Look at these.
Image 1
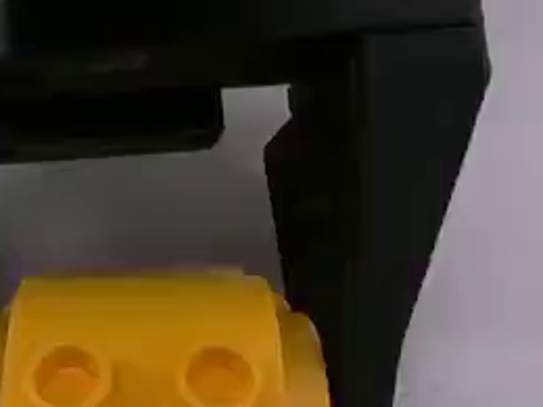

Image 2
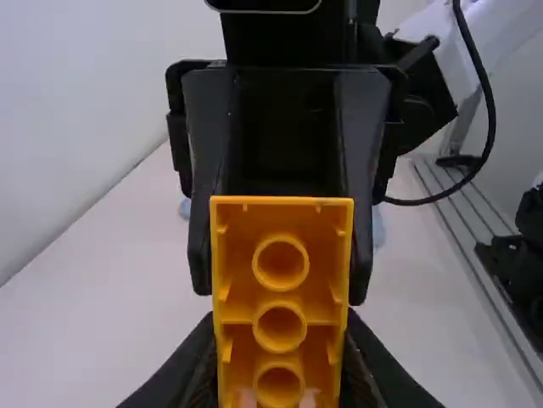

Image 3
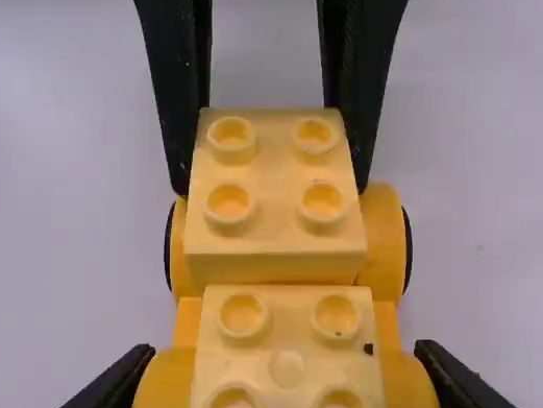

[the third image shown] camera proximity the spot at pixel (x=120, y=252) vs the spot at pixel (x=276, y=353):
The spot at pixel (x=276, y=353)
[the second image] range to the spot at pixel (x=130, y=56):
69 cm
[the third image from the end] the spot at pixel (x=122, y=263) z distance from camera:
17 cm
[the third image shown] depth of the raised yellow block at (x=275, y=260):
7 cm
